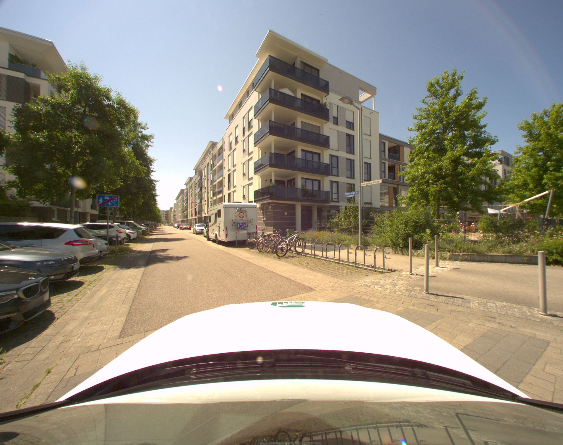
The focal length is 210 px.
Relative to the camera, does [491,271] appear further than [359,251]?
No

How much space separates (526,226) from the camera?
9.90m

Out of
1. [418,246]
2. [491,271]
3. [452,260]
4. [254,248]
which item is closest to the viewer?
[491,271]

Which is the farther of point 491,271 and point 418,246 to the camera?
point 418,246

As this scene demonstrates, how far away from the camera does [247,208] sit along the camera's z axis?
45.9 feet

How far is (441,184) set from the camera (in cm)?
1035

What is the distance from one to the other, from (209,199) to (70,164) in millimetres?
34232

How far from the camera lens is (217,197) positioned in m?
37.9

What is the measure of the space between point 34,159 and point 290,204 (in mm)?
16764

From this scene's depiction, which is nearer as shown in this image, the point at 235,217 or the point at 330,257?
the point at 330,257

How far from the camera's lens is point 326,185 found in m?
22.4

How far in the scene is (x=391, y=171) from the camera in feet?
104

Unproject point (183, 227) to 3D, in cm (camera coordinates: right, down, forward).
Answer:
(-2234, 127, 4629)

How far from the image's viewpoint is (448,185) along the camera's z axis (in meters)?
10.1

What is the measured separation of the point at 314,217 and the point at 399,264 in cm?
1724

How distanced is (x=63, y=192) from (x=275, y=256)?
1088cm

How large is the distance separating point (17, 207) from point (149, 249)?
13180 millimetres

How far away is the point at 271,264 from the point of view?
23.8ft

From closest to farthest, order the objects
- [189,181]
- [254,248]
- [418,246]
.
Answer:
1. [418,246]
2. [254,248]
3. [189,181]

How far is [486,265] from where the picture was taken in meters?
6.20

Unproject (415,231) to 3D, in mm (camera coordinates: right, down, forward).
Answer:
(5527, 445, 8930)

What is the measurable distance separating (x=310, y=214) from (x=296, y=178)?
5394mm

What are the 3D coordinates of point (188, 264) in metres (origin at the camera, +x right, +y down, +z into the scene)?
(-3.52, 1.57, 7.67)
